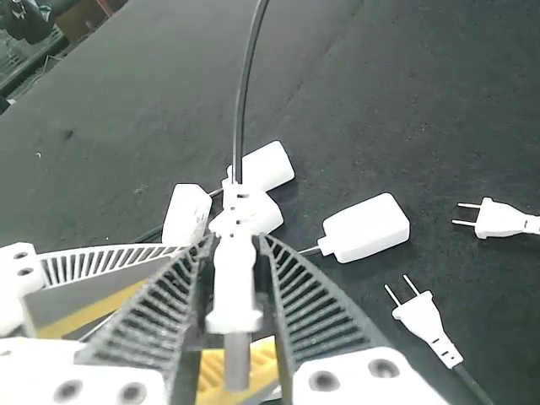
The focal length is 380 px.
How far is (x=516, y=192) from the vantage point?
240 mm

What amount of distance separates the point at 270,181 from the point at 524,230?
0.17 metres

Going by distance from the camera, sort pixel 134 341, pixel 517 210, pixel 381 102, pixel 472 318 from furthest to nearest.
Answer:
pixel 381 102 → pixel 517 210 → pixel 472 318 → pixel 134 341

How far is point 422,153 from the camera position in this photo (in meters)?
0.28

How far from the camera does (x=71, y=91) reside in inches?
20.56

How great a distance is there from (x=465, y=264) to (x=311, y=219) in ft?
0.33

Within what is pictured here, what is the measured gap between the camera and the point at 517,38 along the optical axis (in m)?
0.31

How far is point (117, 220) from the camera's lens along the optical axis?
1.137ft

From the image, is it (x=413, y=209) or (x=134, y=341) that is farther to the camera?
(x=413, y=209)

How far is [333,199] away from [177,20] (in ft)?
1.30

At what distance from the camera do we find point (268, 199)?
27.5 cm

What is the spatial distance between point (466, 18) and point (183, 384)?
38.4 cm

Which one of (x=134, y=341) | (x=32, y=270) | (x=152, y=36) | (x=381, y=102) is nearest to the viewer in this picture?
(x=134, y=341)

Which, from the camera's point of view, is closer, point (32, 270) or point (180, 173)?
point (32, 270)

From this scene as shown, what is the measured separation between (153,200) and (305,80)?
18.3 cm

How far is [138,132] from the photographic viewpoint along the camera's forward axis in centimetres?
41.5

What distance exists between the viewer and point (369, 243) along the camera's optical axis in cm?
23.5

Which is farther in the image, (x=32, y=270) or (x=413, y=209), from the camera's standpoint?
(x=413, y=209)

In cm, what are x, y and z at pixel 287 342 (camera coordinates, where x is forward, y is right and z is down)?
(8.6, 0.5, 3.3)

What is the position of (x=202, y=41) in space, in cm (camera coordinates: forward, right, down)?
(48.1, -7.8, -19.4)

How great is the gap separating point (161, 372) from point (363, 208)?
0.624 feet

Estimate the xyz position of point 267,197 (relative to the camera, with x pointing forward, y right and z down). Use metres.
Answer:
(0.277, 0.002, 0.001)

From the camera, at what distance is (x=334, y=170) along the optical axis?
29.7 cm
